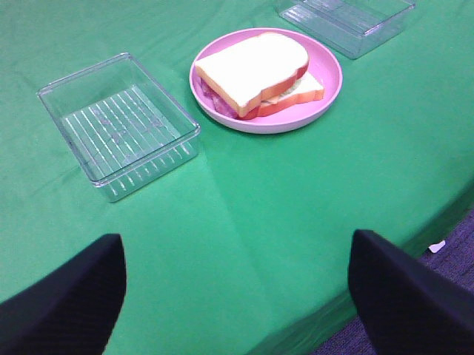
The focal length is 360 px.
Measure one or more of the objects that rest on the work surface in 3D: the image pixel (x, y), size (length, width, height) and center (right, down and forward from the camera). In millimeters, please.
clear plastic container: [124, 130], [189, 134, 49], [-148, -71, 465] mm

